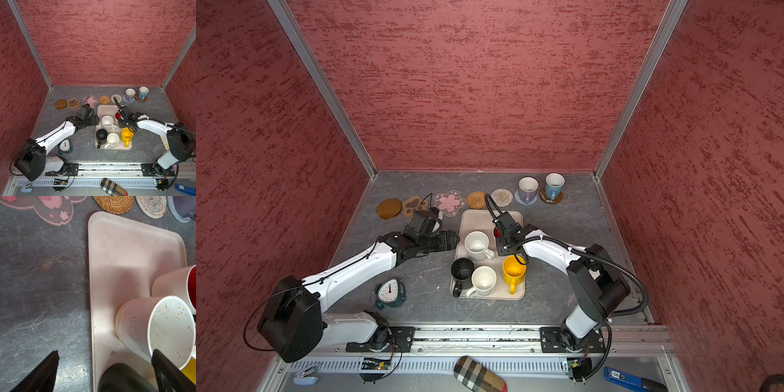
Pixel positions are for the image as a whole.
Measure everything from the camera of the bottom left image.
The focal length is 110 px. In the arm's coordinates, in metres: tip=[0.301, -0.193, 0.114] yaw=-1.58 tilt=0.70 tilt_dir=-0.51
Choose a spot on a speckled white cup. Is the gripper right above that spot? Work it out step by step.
Speckled white cup: at (162, 328)
Where the gripper would land: (81, 333)
Error right in the picture ≈ 0.135 m
Error up in the picture ≈ 0.004 m
Picture right, in the arm's axes = (cos(yaw), sin(yaw)) = (cos(-1.58), sin(-1.58)) = (-0.009, -1.000)
Picture up, in the arm's axes = (-sin(yaw), cos(yaw)) = (1.000, -0.009)
Move = error right * picture right + error up * picture up = 0.135 * (-0.009, -1.000) + 0.004 * (1.000, -0.009) = (0.003, -0.135) m
Target = tip + move = (0.301, -0.193) + (0.003, -0.135) = (0.304, -0.328) m
Distance to move = sqrt(0.003^2 + (-0.135)^2) = 0.135 m
Lined up (within 0.02 m)? 0.135 >= 0.02, so no
